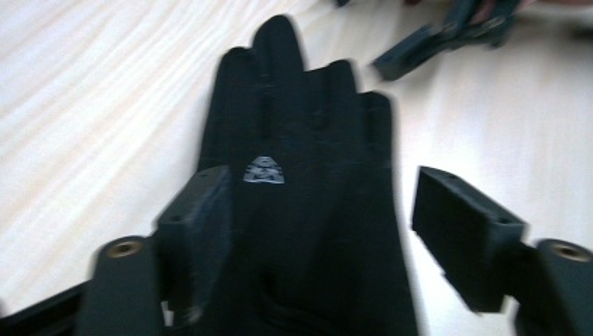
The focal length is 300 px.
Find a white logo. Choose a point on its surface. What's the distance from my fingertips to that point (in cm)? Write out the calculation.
Where the fingertips would meet: pixel (322, 188), depth ≈ 11.4 cm
White logo: pixel (265, 171), depth ≈ 16.9 cm
Forward = object depth - fingertip depth = 16.9 - 11.4 = 5.5 cm
Right of the fingertips ≈ -2.7 cm
Down from the fingertips ≈ -0.6 cm
Distance = √(forward² + right² + down²) = √(5.5² + (-2.7)² + (-0.6)²) = 6.2 cm
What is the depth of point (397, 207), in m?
0.168
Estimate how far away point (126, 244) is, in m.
0.066
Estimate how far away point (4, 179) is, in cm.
15.5
